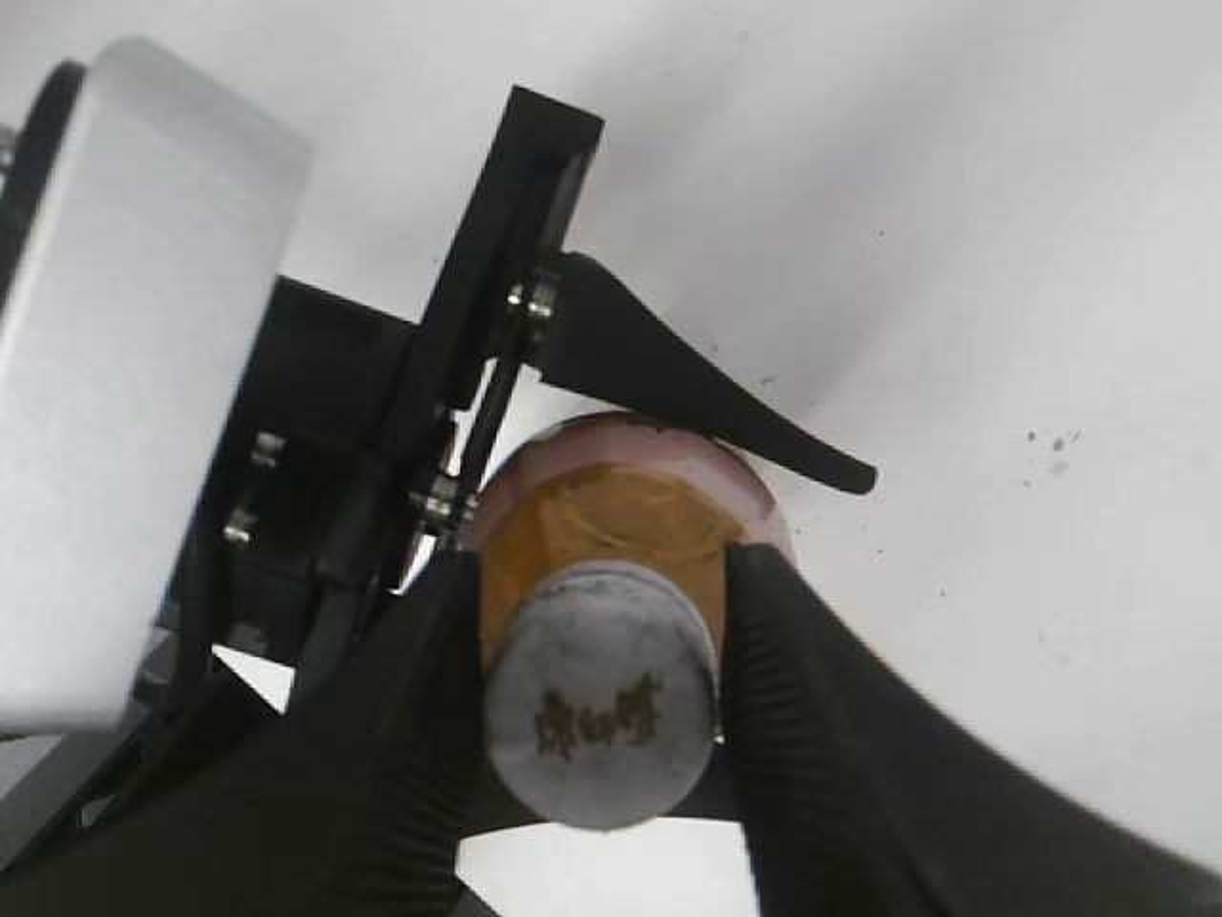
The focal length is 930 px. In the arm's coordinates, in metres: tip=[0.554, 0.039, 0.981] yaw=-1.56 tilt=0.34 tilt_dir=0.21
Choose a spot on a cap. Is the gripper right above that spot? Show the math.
Cap: at (600, 717)
Spot straight below the gripper: (606, 620)
Offset right in the image: about 0.000 m
Offset up in the image: about -0.008 m
Image right, in the arm's axes = (cos(yaw), sin(yaw)) = (cos(-1.56), sin(-1.56)) = (0.011, -1.000)
Image up, in the arm's axes = (-sin(yaw), cos(yaw)) = (1.000, 0.011)
Move = offset right * image right + offset up * image up = 0.000 * (0.011, -1.000) + (-0.008) * (1.000, 0.011) = (-0.008, 0.000) m
Target = tip + move = (0.554, 0.039) + (-0.008, 0.000) = (0.546, 0.039) m
Distance to move = sqrt((-0.008)^2 + 0.000^2) = 0.008 m
Lined up (within 0.02 m)? 0.008 < 0.02, so yes
